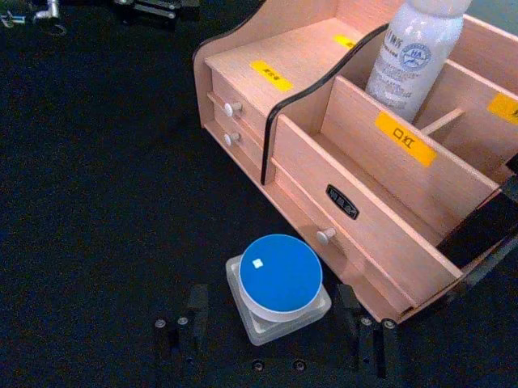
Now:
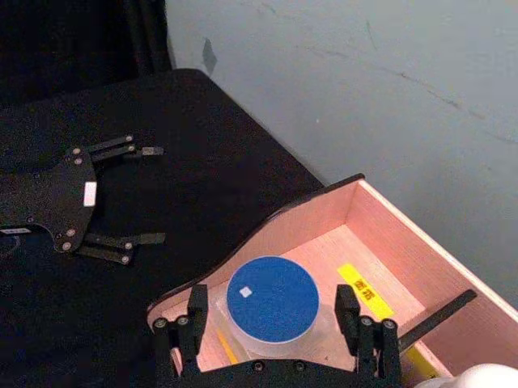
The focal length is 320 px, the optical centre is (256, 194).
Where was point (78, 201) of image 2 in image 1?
out of view
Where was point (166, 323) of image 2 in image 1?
on the gripper
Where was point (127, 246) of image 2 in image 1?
[170, 7]
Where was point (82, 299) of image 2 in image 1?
[118, 99]
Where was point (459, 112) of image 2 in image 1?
out of view
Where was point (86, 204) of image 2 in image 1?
out of view
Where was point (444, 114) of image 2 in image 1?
out of view
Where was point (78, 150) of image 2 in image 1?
out of view
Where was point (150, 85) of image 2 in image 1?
out of view
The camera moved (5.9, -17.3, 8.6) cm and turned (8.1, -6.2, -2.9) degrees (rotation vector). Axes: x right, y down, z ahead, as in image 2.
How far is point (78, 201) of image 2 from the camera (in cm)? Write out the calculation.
Match in image 1: out of view, so can't triangulate
Estimated depth ≈ 24.1 cm
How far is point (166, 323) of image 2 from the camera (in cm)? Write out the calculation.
Match in image 1: it moves with the camera, so can't triangulate
Estimated depth ≈ 13.3 cm
